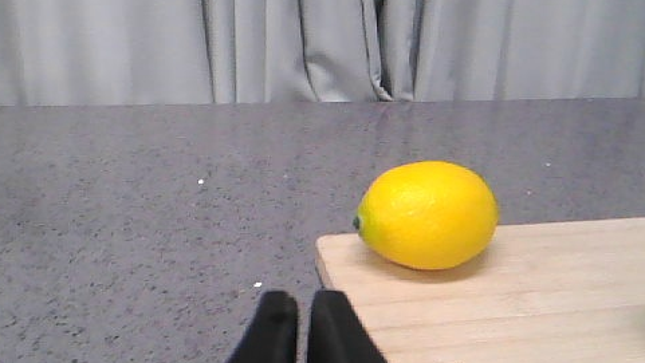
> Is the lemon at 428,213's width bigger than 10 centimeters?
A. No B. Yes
A.
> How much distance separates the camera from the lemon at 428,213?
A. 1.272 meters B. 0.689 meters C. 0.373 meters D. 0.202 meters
C.
